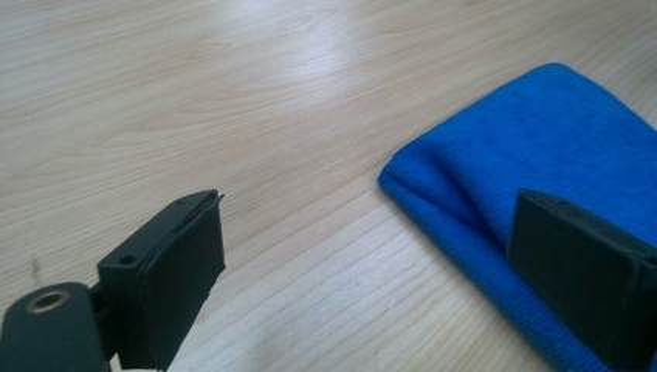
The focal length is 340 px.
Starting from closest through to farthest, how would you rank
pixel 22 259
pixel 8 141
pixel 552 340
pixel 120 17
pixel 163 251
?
pixel 163 251 → pixel 552 340 → pixel 22 259 → pixel 8 141 → pixel 120 17

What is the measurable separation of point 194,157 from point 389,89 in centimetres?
13.6

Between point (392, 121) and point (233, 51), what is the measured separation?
13.1 centimetres

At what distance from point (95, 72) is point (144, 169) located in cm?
10.2

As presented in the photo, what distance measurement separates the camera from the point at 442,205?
6.62 inches

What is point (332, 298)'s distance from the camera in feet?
0.498

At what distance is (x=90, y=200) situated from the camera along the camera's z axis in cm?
17.5

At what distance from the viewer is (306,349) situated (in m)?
0.140

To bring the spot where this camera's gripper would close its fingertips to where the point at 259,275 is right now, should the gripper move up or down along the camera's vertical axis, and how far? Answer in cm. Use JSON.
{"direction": "down", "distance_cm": 3.4}

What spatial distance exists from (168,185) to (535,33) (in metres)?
0.307

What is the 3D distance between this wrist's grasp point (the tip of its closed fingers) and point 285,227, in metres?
0.067

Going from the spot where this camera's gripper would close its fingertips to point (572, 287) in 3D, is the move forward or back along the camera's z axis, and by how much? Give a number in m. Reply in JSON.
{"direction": "back", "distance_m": 0.044}

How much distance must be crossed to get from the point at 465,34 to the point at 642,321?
268 millimetres

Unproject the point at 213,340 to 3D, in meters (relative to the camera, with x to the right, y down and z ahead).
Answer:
(-0.049, 0.065, 0.140)

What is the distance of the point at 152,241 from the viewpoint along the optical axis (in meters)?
0.066

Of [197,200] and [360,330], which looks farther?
[360,330]

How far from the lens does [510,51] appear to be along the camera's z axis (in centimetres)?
26.4

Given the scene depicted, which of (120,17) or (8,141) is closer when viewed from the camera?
(8,141)

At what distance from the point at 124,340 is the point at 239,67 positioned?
0.215 m

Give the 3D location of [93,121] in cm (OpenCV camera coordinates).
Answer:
(-14.5, -4.0, 20.6)

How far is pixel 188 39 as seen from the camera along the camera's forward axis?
0.843 feet

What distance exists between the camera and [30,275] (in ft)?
0.500

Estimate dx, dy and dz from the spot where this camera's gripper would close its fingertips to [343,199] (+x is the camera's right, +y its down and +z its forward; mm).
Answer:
(-2, 0, 68)

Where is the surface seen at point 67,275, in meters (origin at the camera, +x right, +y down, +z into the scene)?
(-0.120, 0.041, 0.153)

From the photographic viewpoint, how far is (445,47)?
0.264 m

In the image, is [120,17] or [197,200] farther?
[120,17]

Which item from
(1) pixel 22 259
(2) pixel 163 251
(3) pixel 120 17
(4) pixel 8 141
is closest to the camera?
(2) pixel 163 251
